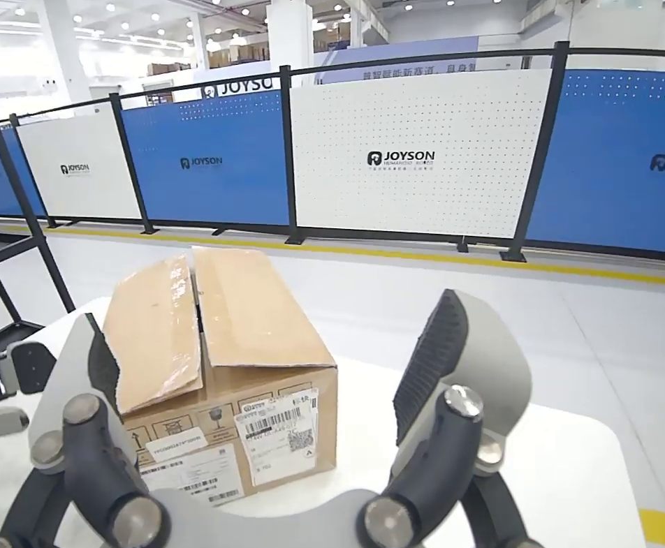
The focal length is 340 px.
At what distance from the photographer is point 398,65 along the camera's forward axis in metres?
2.068

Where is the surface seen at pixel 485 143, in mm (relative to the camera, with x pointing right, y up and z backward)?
(890, 756, -2131)

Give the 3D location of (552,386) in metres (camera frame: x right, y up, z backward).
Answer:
(0.796, -0.420, -1.338)

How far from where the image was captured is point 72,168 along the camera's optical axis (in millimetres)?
2756

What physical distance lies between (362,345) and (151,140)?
90.44 inches

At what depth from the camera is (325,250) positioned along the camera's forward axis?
8.148ft

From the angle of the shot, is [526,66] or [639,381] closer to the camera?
[639,381]

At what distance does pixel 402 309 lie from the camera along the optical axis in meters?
1.795

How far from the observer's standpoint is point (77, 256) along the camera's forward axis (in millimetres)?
2469

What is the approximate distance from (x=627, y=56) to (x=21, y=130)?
14.811 ft

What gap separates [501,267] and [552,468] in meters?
1.983

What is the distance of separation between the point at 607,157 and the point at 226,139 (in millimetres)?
2333

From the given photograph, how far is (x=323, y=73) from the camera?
2209mm

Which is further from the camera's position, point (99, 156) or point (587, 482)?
point (99, 156)

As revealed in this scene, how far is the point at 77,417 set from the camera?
0.221 ft

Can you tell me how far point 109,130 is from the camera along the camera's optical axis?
2.527 metres

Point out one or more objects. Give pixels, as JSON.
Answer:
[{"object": "box", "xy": [221, 359]}]
